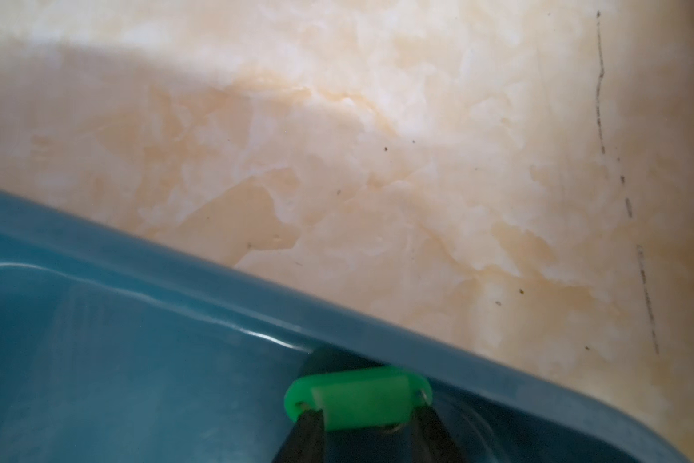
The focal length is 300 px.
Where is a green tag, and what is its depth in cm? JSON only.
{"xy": [368, 397], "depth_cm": 9.4}
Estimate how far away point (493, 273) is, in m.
0.12
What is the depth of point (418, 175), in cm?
12.2
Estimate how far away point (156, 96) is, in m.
0.12
